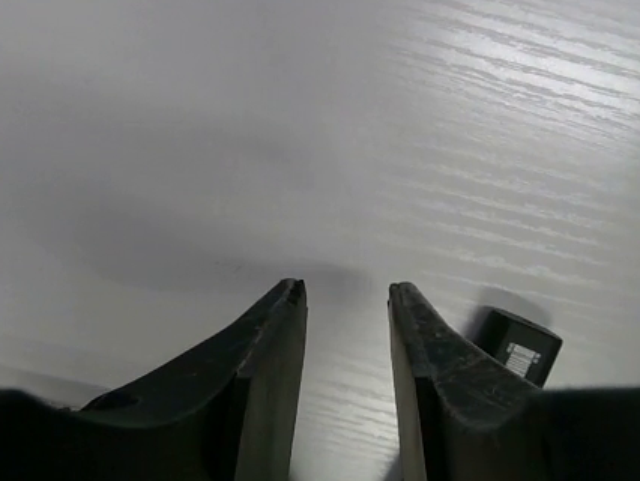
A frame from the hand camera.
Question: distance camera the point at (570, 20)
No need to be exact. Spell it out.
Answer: Sixteen centimetres

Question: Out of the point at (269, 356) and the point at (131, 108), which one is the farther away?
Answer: The point at (131, 108)

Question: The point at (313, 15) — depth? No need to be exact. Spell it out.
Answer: Sixteen centimetres

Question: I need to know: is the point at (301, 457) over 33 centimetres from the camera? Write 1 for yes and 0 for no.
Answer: 0

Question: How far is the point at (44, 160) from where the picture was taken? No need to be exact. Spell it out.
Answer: Seventeen centimetres

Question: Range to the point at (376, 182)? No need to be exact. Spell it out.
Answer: Seventeen centimetres

